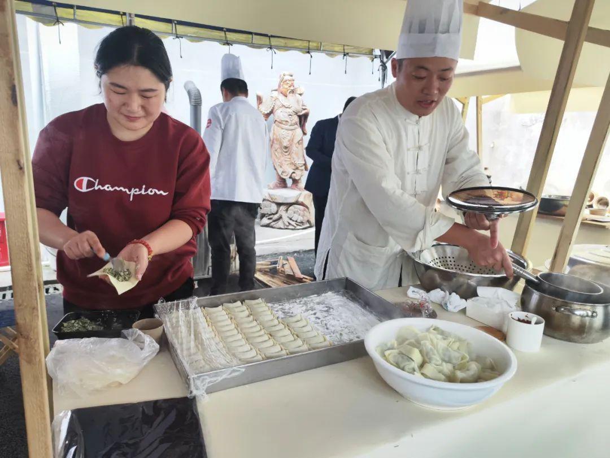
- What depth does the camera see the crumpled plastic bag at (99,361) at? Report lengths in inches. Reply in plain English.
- The distance between the lens and the crumpled plastic bag at (99,361) is 42.1 inches.
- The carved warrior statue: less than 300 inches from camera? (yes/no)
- Yes.
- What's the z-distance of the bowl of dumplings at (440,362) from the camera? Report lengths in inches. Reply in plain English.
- The z-distance from the camera to the bowl of dumplings at (440,362) is 42.0 inches.
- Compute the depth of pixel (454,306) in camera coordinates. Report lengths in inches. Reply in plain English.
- By my estimate, pixel (454,306) is 58.9 inches from the camera.
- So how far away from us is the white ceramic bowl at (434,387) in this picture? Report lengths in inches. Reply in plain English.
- The camera sees the white ceramic bowl at (434,387) at a depth of 37.7 inches.
